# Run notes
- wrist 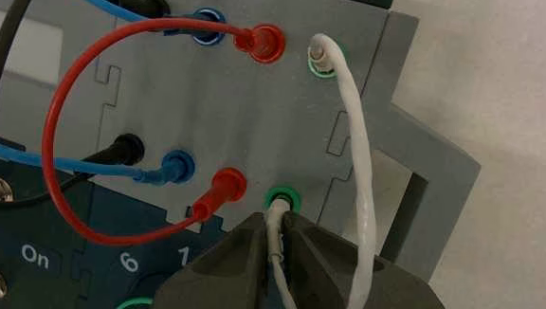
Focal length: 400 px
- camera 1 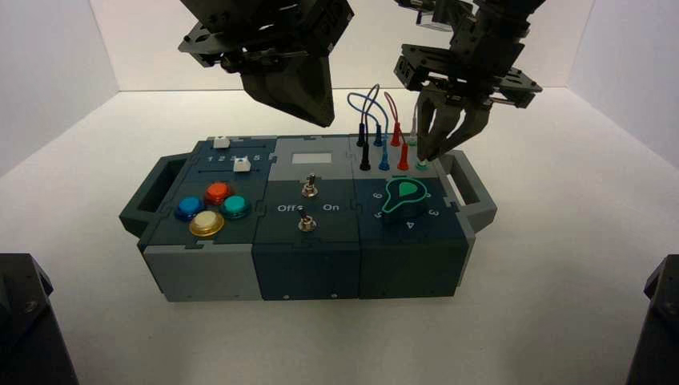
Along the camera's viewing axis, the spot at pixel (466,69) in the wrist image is 8.6 inches out.
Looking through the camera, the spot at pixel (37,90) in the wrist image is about 6.9 inches away.
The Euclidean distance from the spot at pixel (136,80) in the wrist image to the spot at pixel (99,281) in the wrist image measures 4.0 inches.
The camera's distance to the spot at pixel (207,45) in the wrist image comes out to 6.1 inches.
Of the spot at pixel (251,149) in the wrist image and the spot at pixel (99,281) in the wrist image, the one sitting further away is the spot at pixel (99,281) in the wrist image.
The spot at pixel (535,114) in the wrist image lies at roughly 8.6 inches from the camera.
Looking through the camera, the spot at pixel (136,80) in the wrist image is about 6.5 inches away.
